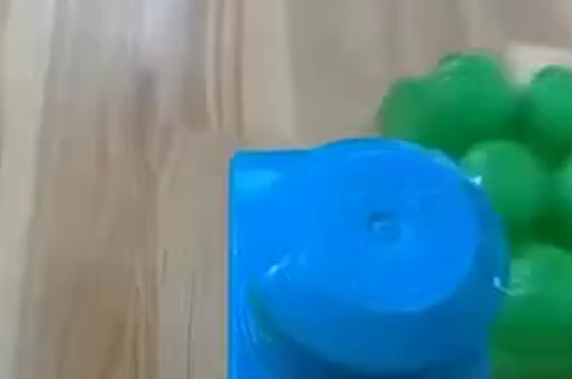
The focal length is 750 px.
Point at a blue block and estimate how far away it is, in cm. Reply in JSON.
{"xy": [367, 352], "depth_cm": 7.5}
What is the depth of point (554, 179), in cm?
21.5
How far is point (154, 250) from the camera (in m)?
0.209
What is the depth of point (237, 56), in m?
0.245
